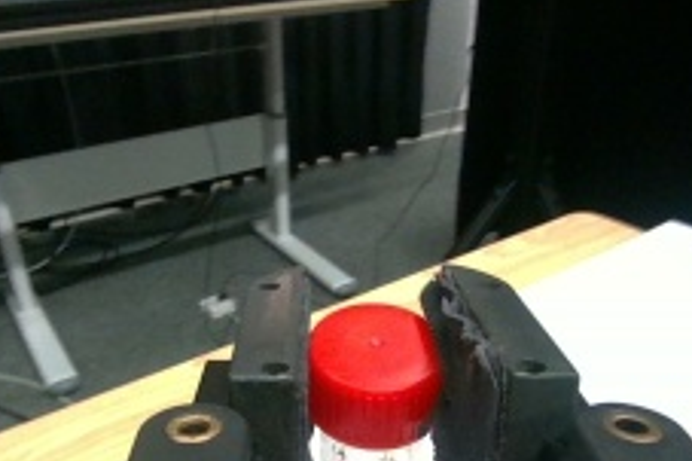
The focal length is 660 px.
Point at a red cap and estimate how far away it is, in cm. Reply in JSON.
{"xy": [376, 364], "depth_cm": 8.9}
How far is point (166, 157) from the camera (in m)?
1.75
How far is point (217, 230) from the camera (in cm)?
213.7
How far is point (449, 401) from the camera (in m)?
0.09
